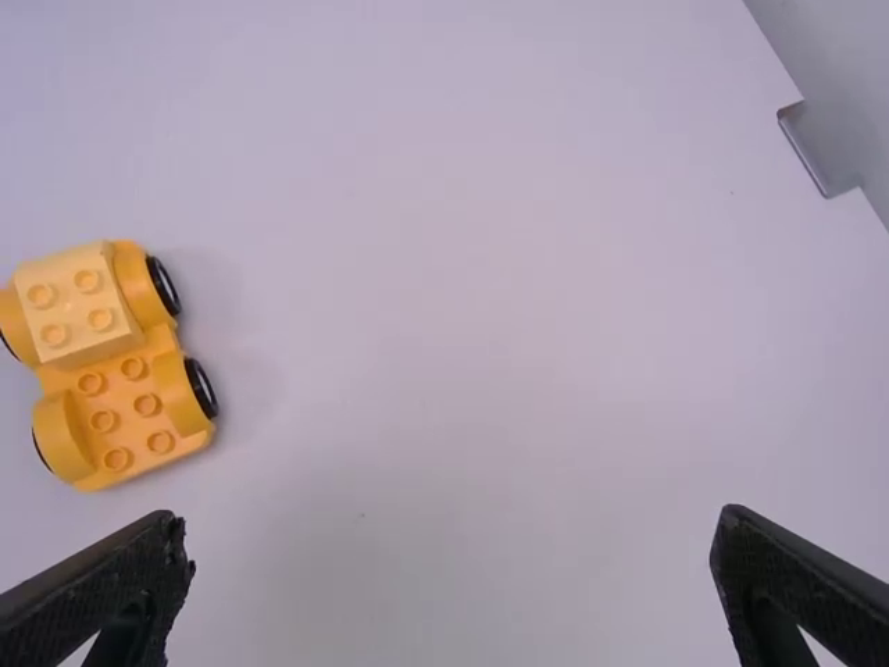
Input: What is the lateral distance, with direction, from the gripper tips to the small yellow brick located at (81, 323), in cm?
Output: Left: 13.6 centimetres
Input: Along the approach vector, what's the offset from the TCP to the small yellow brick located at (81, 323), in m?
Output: 0.111 metres
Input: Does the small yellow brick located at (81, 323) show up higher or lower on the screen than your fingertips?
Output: Higher
